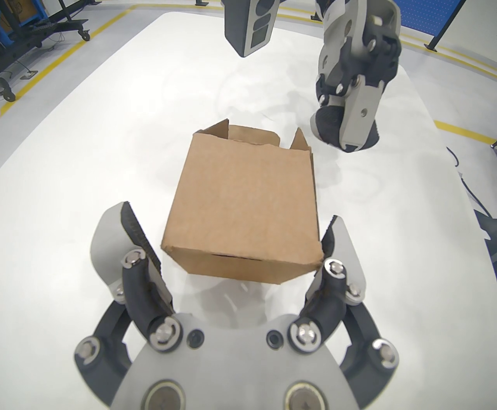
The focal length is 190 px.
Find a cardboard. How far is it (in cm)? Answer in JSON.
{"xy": [242, 218], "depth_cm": 9.4}
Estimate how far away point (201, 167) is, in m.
0.108
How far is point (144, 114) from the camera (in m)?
0.244
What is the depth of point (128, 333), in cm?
13.5
